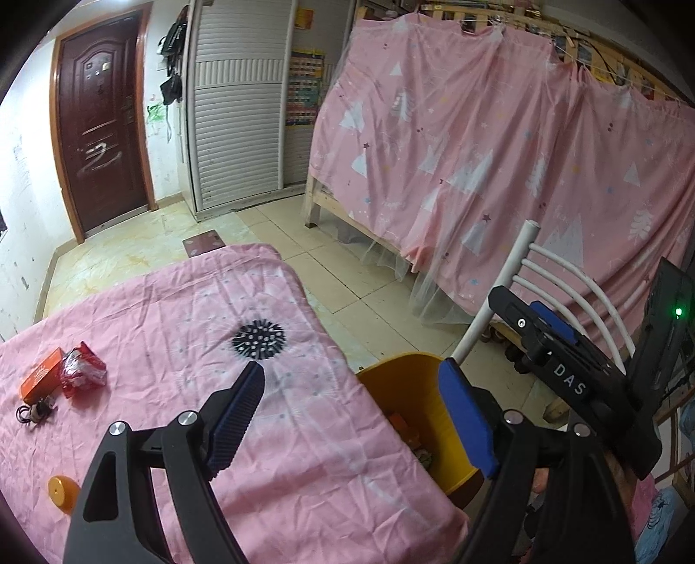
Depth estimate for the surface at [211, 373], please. The surface at [211, 373] sits about 21.3 cm away.
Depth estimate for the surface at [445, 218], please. The surface at [445, 218] sits about 106.7 cm away.
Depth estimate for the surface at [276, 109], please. The surface at [276, 109] sits about 161.7 cm away.
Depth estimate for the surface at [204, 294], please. The surface at [204, 294] sits about 27.8 cm away.
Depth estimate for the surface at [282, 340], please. The surface at [282, 340] sits about 25.3 cm away.
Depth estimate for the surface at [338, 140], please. The surface at [338, 140] sits about 135.6 cm away.
